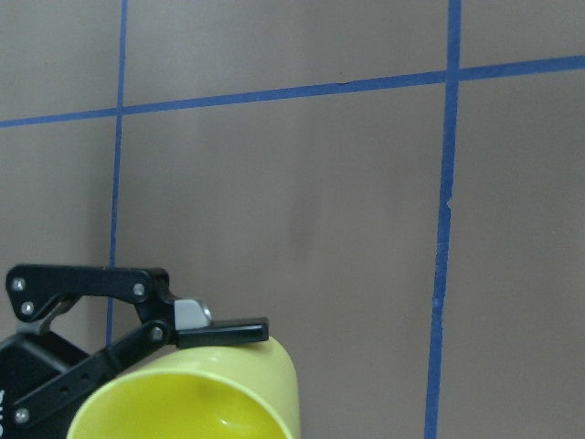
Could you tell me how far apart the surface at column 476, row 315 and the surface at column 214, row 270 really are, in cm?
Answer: 26.3 centimetres.
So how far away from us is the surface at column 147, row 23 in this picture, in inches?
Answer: 20.2 inches.
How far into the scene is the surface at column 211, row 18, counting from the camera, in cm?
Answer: 46.5 centimetres.
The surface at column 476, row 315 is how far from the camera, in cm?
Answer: 33.1 centimetres.
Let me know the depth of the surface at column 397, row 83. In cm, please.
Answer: 36.4 centimetres.
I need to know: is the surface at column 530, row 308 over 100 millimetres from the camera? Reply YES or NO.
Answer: YES.
